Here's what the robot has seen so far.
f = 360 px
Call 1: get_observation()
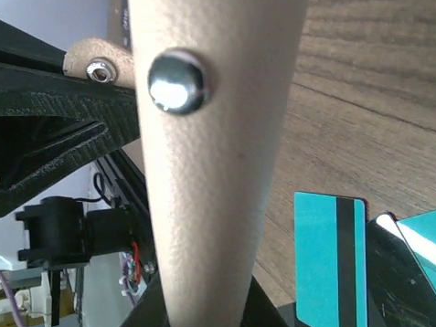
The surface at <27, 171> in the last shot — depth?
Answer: Somewhere near 12.9 centimetres.
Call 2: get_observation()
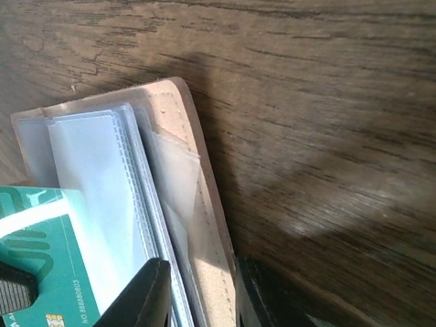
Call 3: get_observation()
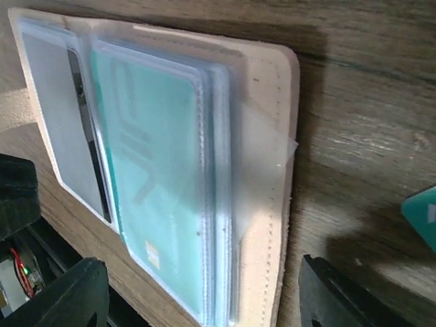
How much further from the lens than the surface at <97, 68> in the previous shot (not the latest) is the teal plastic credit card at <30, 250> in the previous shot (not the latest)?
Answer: Looks like 2.9 centimetres.
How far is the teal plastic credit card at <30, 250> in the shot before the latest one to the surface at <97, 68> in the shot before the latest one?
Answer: About 8.6 centimetres, straight-line.
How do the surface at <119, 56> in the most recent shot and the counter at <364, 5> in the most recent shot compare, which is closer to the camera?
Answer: That's the counter at <364, 5> in the most recent shot.
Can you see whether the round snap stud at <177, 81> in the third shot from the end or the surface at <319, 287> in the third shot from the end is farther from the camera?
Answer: The surface at <319, 287> in the third shot from the end is the farther one.
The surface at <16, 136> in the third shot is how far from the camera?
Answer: About 25.8 centimetres from the camera.
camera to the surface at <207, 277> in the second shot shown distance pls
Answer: That's 10.4 centimetres.
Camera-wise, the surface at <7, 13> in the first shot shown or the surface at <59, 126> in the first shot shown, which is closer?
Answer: Looks like the surface at <59, 126> in the first shot shown.
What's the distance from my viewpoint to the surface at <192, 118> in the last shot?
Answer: Its depth is about 9.0 centimetres.
